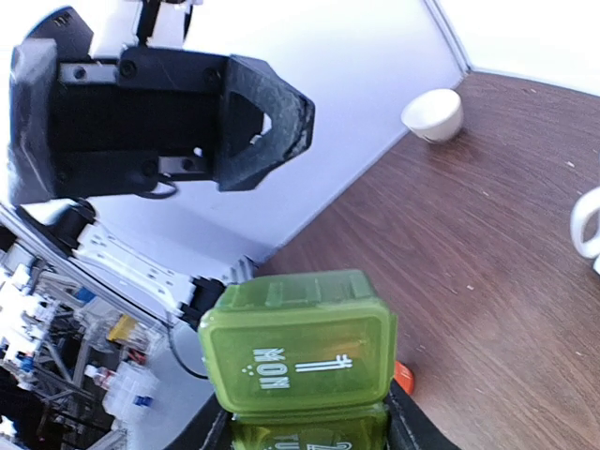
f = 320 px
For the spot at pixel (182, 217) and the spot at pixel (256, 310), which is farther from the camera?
spot at pixel (182, 217)
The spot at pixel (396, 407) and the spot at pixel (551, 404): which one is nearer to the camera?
spot at pixel (396, 407)
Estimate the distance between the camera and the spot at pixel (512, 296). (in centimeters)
30.7
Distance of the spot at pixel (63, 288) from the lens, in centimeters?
101.5
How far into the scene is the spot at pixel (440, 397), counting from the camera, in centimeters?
29.2
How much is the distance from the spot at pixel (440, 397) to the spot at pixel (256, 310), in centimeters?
32.9
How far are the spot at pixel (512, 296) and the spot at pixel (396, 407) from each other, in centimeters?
32.6
